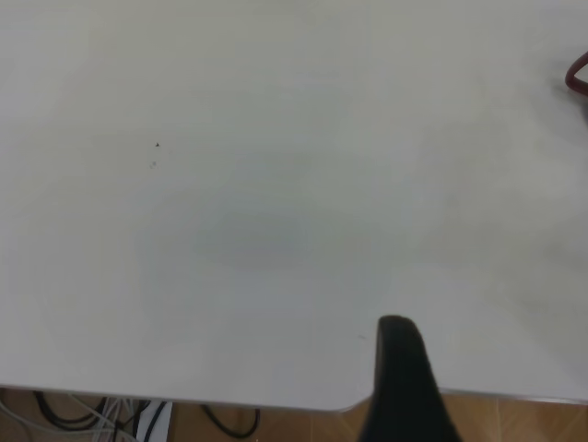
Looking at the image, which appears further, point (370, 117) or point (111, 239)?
point (370, 117)

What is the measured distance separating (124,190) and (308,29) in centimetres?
28.0

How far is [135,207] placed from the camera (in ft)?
1.753

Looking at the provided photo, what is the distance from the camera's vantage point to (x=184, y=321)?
19.06 inches

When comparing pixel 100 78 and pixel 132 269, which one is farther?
pixel 100 78

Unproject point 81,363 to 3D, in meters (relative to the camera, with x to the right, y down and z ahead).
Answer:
(-0.173, 0.116, 0.466)

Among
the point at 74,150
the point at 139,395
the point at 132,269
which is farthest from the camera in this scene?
the point at 74,150

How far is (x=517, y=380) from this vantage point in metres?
0.469

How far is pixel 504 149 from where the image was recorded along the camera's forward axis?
1.898 ft

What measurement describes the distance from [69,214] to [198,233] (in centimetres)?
12.1

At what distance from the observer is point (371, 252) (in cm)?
52.0

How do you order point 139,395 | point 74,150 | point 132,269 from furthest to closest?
point 74,150, point 132,269, point 139,395

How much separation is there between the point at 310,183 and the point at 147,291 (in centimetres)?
18.3

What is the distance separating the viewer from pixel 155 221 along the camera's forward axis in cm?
52.8

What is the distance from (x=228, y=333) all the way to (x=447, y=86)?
1.169 ft

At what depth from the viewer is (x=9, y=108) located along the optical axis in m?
0.584

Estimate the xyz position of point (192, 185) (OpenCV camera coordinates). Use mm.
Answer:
(-98, -35, 548)

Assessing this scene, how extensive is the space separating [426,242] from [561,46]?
310mm

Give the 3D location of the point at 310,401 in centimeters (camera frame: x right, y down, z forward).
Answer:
(1.3, 14.6, 45.7)

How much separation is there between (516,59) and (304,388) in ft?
1.429

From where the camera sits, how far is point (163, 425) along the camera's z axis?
136.9cm

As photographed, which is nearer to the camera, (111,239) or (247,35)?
(111,239)

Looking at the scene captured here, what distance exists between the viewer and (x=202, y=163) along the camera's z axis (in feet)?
1.836
